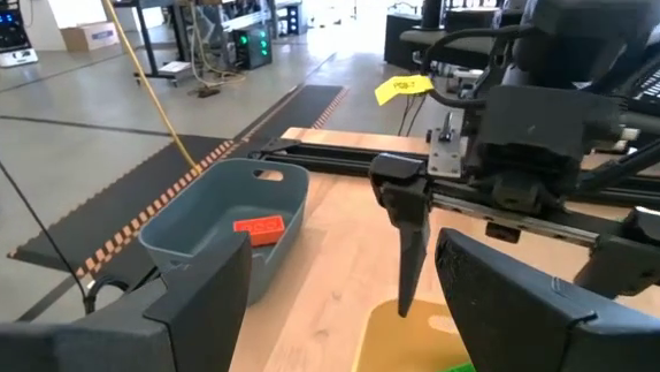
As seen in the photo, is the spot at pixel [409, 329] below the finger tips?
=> Yes.
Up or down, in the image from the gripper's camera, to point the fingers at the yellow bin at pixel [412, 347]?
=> down
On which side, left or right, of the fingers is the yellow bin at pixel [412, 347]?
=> right
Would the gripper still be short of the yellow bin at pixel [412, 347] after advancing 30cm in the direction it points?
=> No.
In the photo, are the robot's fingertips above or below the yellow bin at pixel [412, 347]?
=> Above.
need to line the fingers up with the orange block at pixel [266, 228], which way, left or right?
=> left
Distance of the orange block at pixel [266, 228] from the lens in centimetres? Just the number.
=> 48
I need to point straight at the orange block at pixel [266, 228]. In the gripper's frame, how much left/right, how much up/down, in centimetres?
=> left 7, down 16
